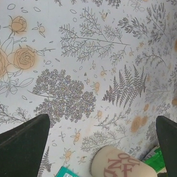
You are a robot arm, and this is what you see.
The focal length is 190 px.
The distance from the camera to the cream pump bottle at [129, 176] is 32 centimeters.
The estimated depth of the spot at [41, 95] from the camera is 27 centimeters.
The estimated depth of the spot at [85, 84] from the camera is 32 centimeters.
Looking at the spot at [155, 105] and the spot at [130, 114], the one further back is the spot at [155, 105].
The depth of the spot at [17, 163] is 10 centimeters.
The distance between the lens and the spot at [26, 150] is 11 centimeters.
